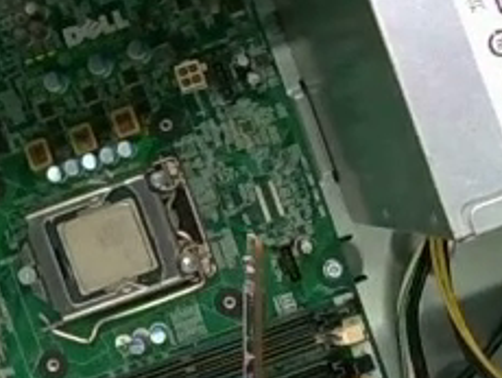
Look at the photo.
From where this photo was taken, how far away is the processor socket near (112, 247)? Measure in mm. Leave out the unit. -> 340
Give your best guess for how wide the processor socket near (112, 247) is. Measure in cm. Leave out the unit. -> 4.5
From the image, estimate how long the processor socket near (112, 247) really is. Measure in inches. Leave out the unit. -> 2.6
